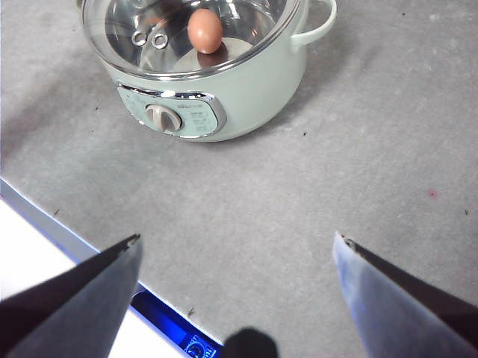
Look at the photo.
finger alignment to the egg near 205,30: 1.8 inches left / 3.6 inches up
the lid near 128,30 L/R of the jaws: Left
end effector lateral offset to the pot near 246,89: 0.1 inches right
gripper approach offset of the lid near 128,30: 12.5 inches
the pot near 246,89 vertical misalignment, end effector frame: 1.3 inches up
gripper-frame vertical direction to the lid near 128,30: Up
